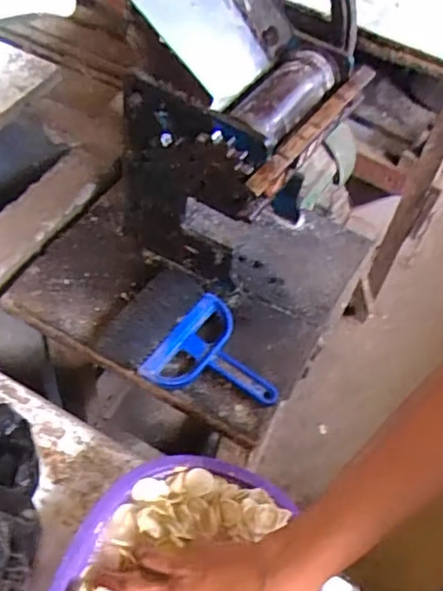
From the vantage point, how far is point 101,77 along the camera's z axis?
1286 millimetres

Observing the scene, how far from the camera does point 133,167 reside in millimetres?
682

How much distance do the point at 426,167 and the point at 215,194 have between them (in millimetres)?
676

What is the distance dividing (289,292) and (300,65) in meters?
0.266

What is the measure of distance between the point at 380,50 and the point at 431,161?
437 mm

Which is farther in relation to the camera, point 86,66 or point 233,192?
point 86,66

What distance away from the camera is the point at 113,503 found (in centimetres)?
53.2

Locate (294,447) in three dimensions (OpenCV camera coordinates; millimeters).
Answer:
(158, 329, 1267)

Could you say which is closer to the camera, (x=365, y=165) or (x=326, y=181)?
(x=326, y=181)

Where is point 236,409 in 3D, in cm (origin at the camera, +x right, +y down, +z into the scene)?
(1.7, 12.7, 65.1)

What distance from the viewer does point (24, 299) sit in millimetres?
714

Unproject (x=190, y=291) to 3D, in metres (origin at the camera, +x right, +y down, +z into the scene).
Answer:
(-0.037, -0.005, 0.716)

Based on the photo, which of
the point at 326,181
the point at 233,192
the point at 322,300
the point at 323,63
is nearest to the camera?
the point at 233,192

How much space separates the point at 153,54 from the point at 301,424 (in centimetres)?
92.7

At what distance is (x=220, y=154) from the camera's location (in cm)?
54.8

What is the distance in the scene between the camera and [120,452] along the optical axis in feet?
2.061

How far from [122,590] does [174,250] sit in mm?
412

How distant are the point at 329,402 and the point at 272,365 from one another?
0.701 meters

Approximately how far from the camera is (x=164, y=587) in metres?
0.451

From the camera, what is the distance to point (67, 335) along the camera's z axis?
695 millimetres

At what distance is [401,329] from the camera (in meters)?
1.540

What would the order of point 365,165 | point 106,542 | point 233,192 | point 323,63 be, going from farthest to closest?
point 365,165 → point 323,63 → point 233,192 → point 106,542
